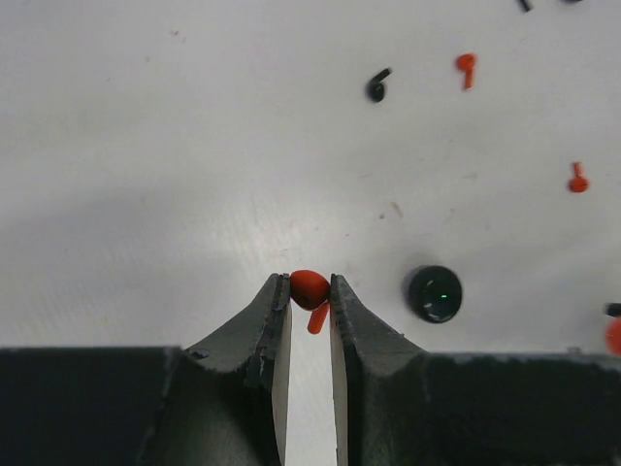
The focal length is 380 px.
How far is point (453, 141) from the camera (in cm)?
34.4
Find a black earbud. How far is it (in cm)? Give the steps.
Location: (375, 91)
Edges: (372, 101), (381, 70)
Apparent span = √((381 - 372)² + (101 - 70)²) = 32 px
Real span ≈ 2.8 cm
Distance from the camera = focal length · real span / apparent span = 380 · 2.8 / 32 = 33.2 cm
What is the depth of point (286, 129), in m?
0.29
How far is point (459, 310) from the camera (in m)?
0.32
